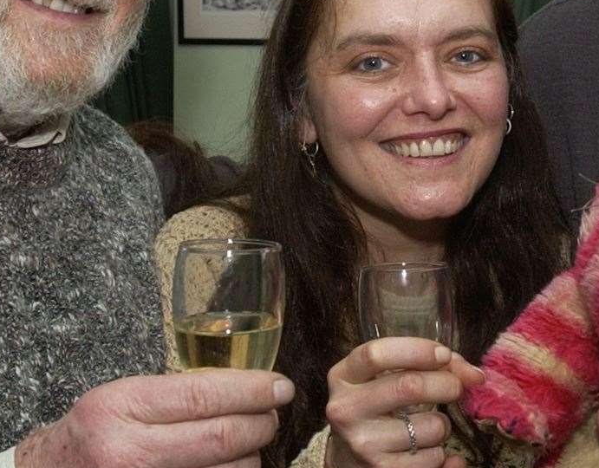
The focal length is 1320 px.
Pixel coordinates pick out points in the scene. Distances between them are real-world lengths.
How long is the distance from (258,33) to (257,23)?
37mm

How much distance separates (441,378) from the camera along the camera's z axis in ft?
4.25

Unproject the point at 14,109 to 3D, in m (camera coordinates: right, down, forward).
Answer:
(-0.32, -0.14, 1.49)

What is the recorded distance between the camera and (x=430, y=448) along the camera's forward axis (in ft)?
4.52

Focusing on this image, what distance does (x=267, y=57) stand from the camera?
6.39 ft

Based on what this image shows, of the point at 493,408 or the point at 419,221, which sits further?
the point at 419,221

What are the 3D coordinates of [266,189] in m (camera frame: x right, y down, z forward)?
(-0.05, -0.07, 1.93)

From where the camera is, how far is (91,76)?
1.53m

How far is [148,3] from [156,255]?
32 cm

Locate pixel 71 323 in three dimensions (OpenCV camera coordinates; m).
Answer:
(-0.25, 0.10, 1.51)

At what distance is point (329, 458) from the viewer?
4.88 feet

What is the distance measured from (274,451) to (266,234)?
1.06ft

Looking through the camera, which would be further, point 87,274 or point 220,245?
point 87,274

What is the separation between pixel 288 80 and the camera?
1927mm

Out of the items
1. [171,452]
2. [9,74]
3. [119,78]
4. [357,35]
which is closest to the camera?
[171,452]

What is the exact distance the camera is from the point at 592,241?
1.22 metres

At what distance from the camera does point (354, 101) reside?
1.78m

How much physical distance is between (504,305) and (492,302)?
18 mm

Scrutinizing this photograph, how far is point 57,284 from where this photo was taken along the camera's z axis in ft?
4.95

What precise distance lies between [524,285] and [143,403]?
864mm

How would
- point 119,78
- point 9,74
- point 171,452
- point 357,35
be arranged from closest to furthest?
1. point 171,452
2. point 9,74
3. point 357,35
4. point 119,78

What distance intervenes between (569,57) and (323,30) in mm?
349
